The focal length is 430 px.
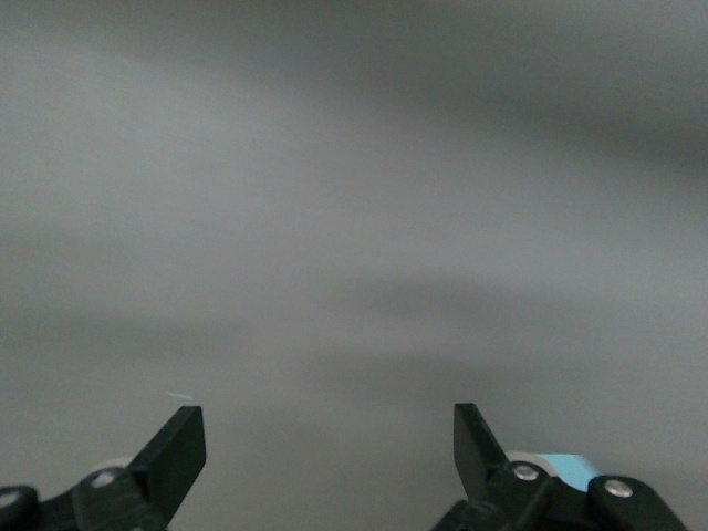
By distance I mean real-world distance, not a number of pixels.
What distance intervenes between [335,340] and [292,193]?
132mm

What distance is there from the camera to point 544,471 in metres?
0.106

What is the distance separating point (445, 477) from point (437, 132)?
317 mm

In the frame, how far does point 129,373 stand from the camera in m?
0.370

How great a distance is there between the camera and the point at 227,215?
35.4cm

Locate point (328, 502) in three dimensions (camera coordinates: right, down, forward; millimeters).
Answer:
(-28, 220, 403)

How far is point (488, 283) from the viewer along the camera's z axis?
1.244ft

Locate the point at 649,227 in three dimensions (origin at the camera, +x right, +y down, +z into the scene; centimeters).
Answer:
(26.2, -3.8, 38.1)

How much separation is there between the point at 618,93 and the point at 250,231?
332 mm

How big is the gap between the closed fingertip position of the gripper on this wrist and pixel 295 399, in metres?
0.231

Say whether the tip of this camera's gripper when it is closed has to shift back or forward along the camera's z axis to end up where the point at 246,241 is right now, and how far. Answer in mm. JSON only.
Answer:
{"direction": "forward", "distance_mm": 195}

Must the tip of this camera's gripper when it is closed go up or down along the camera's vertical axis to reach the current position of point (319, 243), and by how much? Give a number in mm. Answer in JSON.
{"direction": "up", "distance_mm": 85}

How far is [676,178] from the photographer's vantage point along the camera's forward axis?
375 millimetres

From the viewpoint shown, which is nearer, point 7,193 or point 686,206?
point 7,193

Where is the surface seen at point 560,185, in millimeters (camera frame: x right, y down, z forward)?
(175, -74, 369)

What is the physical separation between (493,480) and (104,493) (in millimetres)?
93

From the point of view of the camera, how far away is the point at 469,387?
394mm

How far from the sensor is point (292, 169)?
352 millimetres

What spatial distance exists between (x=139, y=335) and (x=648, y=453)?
49.2cm

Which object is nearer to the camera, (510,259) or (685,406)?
(510,259)

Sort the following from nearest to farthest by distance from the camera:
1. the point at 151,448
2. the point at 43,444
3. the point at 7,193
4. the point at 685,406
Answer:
1. the point at 151,448
2. the point at 7,193
3. the point at 43,444
4. the point at 685,406

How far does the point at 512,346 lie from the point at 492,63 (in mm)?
245

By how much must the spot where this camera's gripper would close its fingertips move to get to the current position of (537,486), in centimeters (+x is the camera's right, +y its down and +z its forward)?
(5.2, -1.2, -6.5)

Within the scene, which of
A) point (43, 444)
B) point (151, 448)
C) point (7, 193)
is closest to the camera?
point (151, 448)

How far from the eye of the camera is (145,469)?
11.4 cm

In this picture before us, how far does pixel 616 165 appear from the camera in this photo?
36.9 cm

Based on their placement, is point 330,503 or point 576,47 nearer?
point 576,47
